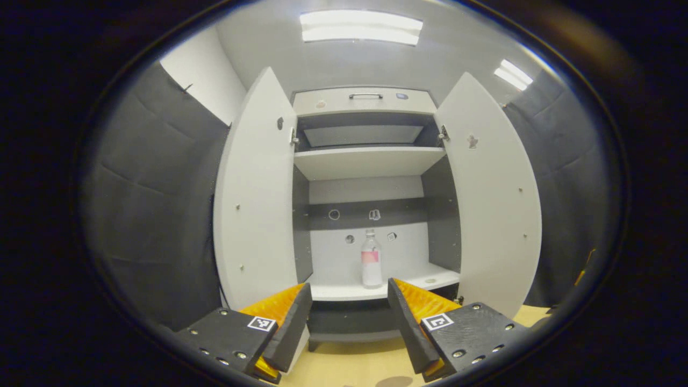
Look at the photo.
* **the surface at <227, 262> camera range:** 19 cm
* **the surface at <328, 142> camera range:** 72 cm
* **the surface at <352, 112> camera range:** 52 cm
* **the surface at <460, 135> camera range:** 38 cm
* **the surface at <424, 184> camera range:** 71 cm
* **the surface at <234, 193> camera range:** 24 cm
